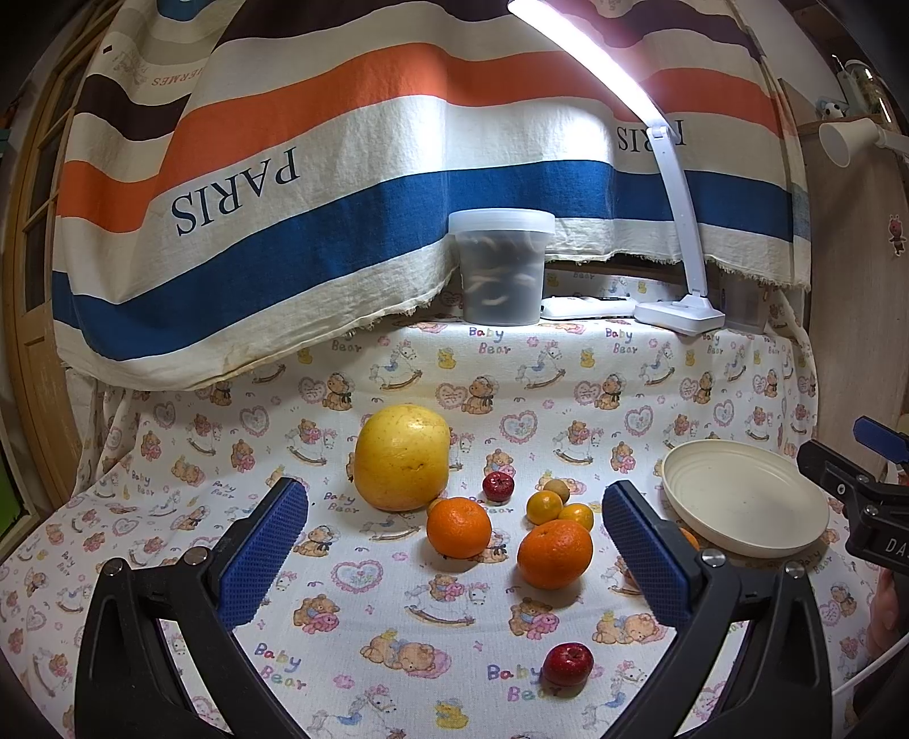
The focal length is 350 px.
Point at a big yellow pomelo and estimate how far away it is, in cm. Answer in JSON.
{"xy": [402, 456], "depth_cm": 24.4}
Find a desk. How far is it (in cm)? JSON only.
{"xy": [171, 512], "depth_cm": 25.4}
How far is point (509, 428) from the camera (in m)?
0.328
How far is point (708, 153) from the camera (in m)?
0.248
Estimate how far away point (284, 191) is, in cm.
23.3
